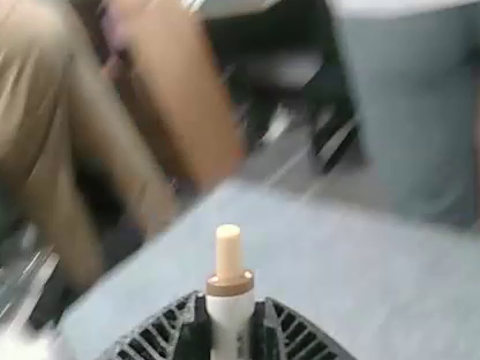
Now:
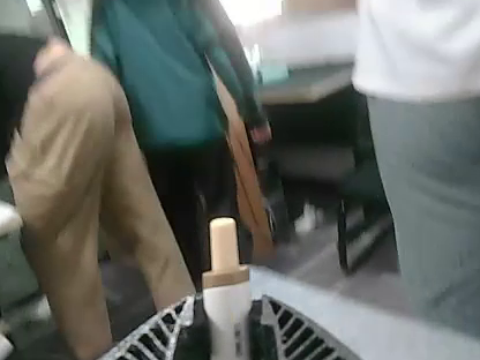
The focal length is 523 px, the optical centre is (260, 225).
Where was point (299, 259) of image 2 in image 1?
[271, 167]
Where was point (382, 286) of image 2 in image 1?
[355, 183]
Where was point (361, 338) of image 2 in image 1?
[335, 239]
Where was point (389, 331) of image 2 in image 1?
[359, 229]
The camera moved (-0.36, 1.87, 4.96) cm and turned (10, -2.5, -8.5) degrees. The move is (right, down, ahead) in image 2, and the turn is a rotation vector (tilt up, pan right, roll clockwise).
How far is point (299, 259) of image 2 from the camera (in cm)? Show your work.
In image 1: (271, 167)
Lens distortion: small
With the camera's turn undone = (271, 167) rotated by (-10, 2.5, 8.5) degrees = (295, 262)
Disparity in x = 295 - 299 = -4 px, too small to triangulate
Depth ≈ 202.9 cm
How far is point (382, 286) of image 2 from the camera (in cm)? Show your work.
In image 1: (355, 183)
Lens distortion: small
With the camera's turn undone = (355, 183) rotated by (-10, 2.5, 8.5) degrees = (378, 291)
Disparity in y = 291 - 286 = 5 px, too small to triangulate
Depth ≈ 175.0 cm
